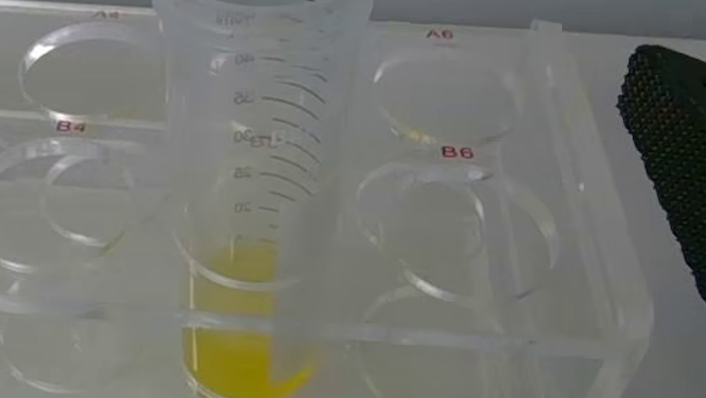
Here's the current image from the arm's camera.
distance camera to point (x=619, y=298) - 14.8 centimeters
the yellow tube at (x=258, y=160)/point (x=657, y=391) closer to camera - the yellow tube at (x=258, y=160)
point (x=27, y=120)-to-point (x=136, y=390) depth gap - 3.0 centimeters
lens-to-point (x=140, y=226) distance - 19.7 centimeters
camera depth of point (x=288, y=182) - 14.7 centimeters
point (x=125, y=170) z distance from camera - 18.7 centimeters
